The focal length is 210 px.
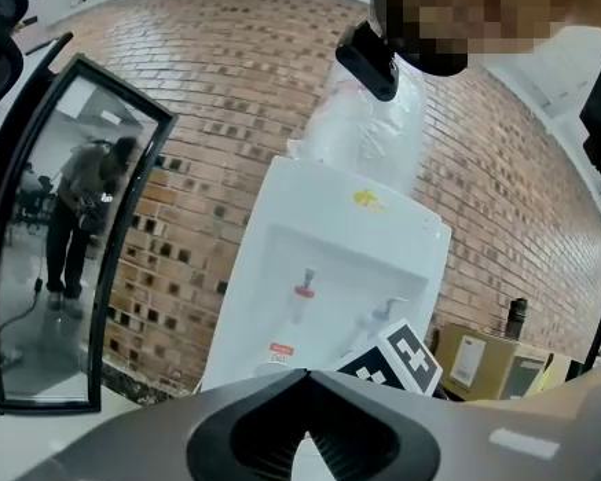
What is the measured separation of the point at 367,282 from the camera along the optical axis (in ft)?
0.86

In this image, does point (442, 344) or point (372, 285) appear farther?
point (442, 344)

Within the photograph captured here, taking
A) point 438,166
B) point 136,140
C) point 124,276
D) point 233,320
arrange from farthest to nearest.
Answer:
point 438,166 > point 124,276 > point 136,140 > point 233,320

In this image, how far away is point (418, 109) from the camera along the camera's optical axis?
394mm

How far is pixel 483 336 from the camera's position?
47.3cm

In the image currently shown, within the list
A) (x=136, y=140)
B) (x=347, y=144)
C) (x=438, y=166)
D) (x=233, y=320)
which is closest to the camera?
(x=233, y=320)

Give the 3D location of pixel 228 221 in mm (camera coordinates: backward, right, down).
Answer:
(-668, -234, -65)

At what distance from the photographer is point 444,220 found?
2.412ft

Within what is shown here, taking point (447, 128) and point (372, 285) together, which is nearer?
point (372, 285)

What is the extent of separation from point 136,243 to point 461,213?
1262 millimetres

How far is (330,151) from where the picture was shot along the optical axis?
0.35 m

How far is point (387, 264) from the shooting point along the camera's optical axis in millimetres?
264

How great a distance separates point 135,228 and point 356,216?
0.76m

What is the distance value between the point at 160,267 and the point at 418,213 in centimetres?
74.9

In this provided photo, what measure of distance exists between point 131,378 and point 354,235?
93.5 centimetres

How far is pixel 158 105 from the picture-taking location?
50.4 centimetres

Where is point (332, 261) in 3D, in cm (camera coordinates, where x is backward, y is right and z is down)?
(-26.0, 4.0, 2.7)

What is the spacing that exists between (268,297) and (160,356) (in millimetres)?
663

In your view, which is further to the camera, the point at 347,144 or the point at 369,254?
the point at 347,144

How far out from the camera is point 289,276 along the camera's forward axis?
25.5 cm

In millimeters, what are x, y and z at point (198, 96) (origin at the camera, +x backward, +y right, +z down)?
(-722, -399, -587)

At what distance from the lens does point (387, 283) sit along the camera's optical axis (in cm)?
26.4

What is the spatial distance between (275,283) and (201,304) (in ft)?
1.64
